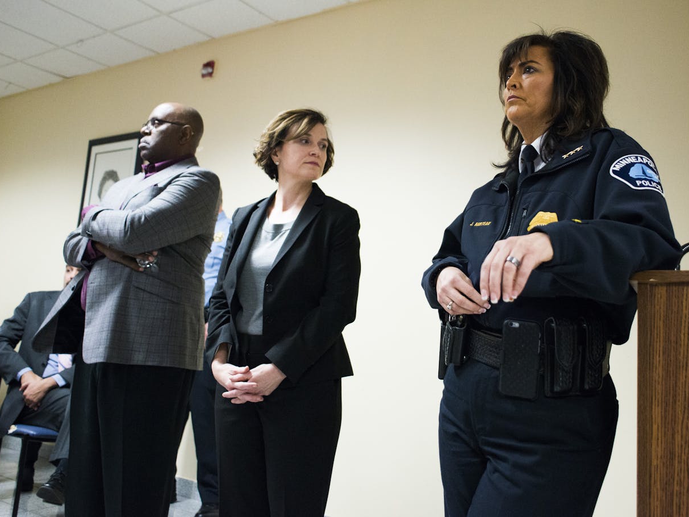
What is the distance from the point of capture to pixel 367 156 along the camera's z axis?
3554mm

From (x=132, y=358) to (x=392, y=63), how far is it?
2.39m

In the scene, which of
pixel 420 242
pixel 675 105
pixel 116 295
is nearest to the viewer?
pixel 116 295

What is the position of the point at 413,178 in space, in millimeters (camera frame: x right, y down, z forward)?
(372, -428, 3337)

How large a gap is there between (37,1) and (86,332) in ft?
10.7

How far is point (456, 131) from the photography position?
3212mm

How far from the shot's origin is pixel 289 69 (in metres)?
4.00

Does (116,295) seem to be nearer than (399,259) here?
Yes

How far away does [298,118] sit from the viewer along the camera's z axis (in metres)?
2.02

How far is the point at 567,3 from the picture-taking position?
9.86 feet

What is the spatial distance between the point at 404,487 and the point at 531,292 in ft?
7.51

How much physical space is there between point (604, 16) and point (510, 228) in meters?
2.18

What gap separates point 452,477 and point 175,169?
1.35 m

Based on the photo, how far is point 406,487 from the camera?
309 centimetres

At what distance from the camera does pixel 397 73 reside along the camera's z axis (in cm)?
349

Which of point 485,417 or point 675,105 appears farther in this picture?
point 675,105

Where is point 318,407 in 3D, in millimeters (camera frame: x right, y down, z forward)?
(-71, 408, 1701)

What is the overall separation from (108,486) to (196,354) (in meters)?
0.44

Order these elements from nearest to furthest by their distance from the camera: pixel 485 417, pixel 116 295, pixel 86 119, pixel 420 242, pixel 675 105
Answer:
1. pixel 485 417
2. pixel 116 295
3. pixel 675 105
4. pixel 420 242
5. pixel 86 119

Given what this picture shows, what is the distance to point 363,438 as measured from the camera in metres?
3.32

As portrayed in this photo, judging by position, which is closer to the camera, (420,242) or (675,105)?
(675,105)

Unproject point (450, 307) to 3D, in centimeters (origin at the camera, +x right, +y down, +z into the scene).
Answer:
(20, 9, 116)

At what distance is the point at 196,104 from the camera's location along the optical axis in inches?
176
